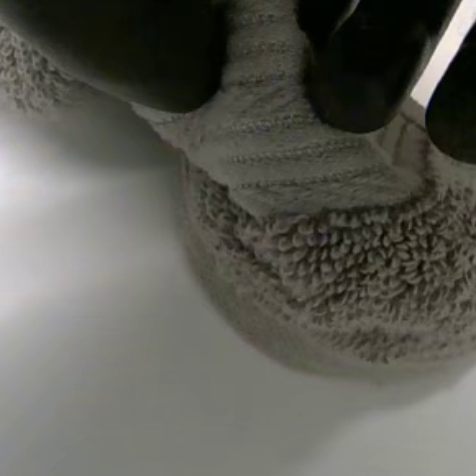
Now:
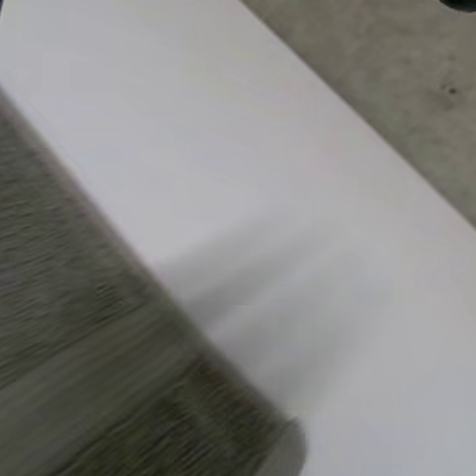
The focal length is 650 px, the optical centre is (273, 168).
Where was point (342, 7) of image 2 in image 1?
out of view
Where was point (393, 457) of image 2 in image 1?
out of view
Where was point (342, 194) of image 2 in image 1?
out of view
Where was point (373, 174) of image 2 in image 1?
out of view
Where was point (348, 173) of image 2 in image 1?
out of view
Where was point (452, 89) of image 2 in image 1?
out of view
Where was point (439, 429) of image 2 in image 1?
out of view
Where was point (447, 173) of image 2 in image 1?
out of view
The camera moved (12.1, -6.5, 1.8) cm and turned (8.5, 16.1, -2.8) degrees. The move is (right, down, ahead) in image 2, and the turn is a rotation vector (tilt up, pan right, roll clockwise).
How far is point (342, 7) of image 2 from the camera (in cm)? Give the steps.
Same point in image 1: out of view, so can't triangulate
Estimated depth: about 61.2 cm
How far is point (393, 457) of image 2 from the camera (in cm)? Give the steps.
Same point in image 1: out of view, so can't triangulate
Estimated depth: about 36.7 cm
